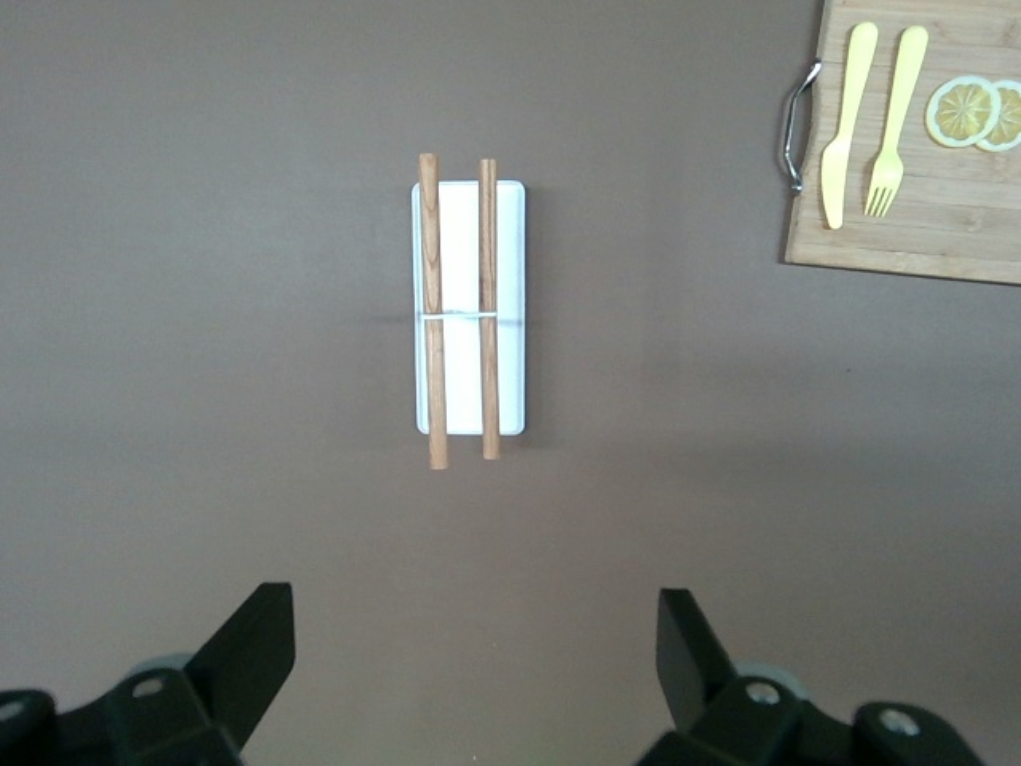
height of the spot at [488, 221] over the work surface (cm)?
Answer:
10 centimetres.
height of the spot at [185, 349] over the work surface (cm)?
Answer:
0 centimetres.
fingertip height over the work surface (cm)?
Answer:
45 centimetres.
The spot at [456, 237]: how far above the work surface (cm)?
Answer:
3 centimetres.
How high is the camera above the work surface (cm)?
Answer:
60 centimetres.
